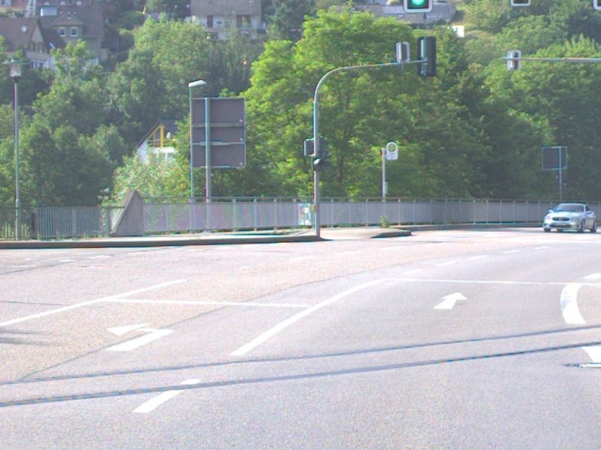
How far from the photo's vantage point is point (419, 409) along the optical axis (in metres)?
17.3

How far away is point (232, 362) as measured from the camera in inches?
886

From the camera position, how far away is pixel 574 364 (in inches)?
908

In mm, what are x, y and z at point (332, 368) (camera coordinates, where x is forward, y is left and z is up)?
(22093, -306, -1361)

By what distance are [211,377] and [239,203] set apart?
192 feet

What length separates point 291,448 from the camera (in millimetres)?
14430

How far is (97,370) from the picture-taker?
21.2 meters

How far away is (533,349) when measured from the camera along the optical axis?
25414 millimetres

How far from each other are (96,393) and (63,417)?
83.5 inches

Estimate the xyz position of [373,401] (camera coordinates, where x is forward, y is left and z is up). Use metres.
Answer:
(17.93, -0.57, -1.37)

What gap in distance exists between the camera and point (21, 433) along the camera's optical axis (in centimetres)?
1516

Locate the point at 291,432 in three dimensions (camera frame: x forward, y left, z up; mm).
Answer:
(15524, 58, -1381)

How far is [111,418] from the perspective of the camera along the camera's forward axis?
645 inches

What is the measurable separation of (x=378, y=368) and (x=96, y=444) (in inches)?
304

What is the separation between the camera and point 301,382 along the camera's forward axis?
20.2 m

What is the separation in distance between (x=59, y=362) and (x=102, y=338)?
3.52m
